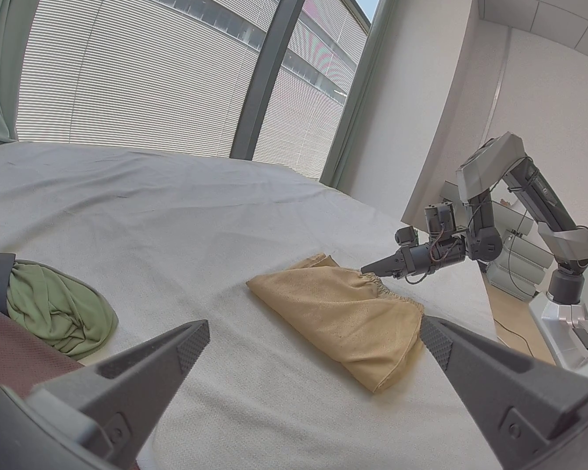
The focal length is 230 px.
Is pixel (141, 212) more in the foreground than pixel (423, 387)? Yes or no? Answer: no
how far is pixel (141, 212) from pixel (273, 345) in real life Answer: roughly 39.2 centimetres
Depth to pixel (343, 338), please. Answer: roughly 27.1 centimetres
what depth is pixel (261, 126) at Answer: roughly 142.2 centimetres
